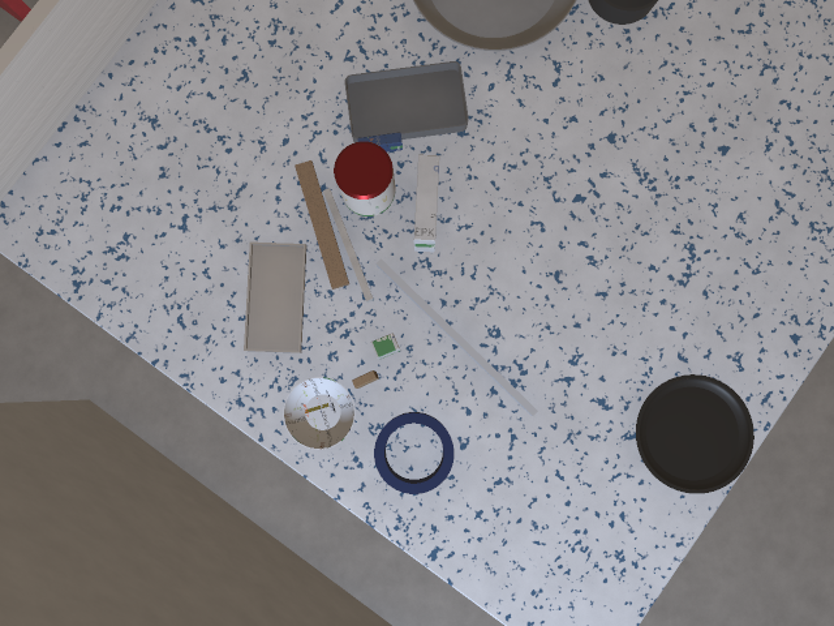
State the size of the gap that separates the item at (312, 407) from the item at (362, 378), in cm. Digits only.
1.1
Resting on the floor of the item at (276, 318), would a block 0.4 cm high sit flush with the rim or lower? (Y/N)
Y
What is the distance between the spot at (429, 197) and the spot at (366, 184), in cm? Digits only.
8.2
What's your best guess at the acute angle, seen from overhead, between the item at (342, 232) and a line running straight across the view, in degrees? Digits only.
68
